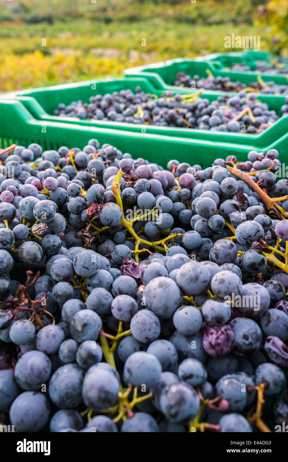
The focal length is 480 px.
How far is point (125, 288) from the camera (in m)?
0.200
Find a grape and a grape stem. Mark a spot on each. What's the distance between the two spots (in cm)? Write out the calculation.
Grape: at (99, 389), depth ≈ 17.4 cm
Grape stem: at (130, 223), depth ≈ 23.6 cm
Difference in the image plane ≈ 6.2 cm
Depth difference = 23.6 − 17.4 = 6.2 cm
Distance = √(difference in the image plane² + depth difference²) = √(6.2² + 6.2²) = 8.8 cm
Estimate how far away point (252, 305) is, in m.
0.192
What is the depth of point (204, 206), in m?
0.232
